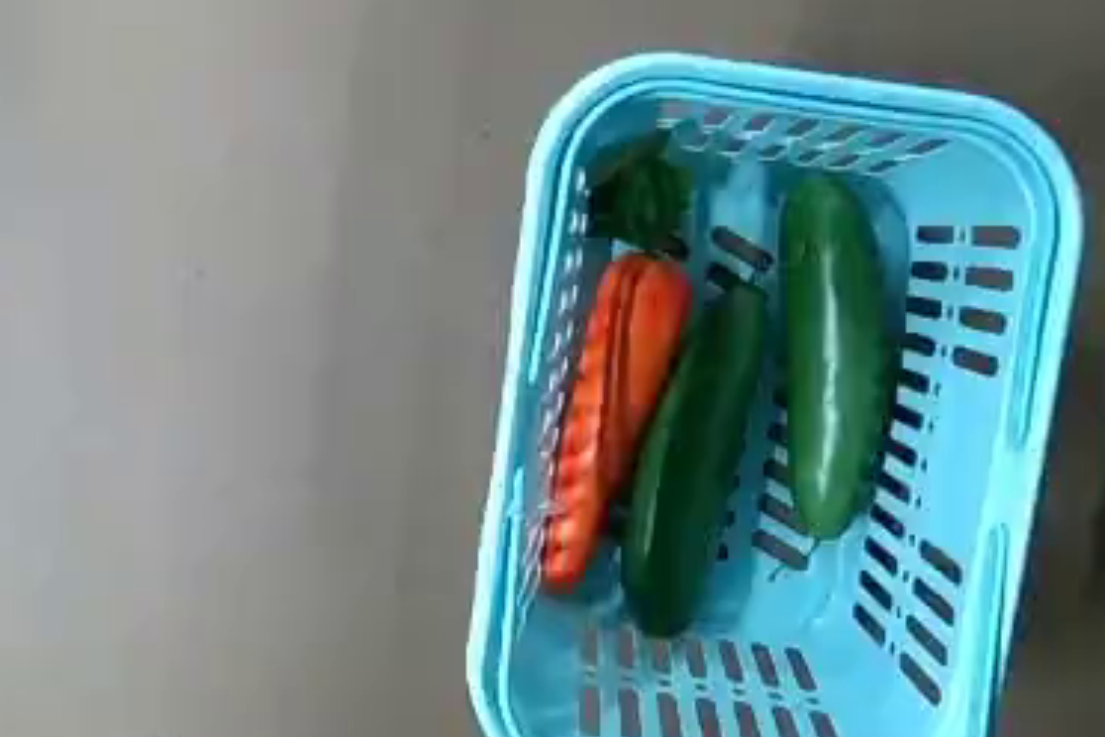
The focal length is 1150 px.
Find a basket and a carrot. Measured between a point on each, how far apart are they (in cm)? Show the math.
Basket: at (845, 652), depth ≈ 54.5 cm
Carrot: at (640, 304), depth ≈ 51.9 cm
Difference in the image plane ≈ 19.1 cm
Depth difference = 54.5 − 51.9 = 2.6 cm
Distance = √(difference in the image plane² + depth difference²) = √(19.1² + 2.6²) = 19.3 cm
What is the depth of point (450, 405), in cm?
56.8
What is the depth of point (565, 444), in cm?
54.2
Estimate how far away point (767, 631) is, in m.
0.57
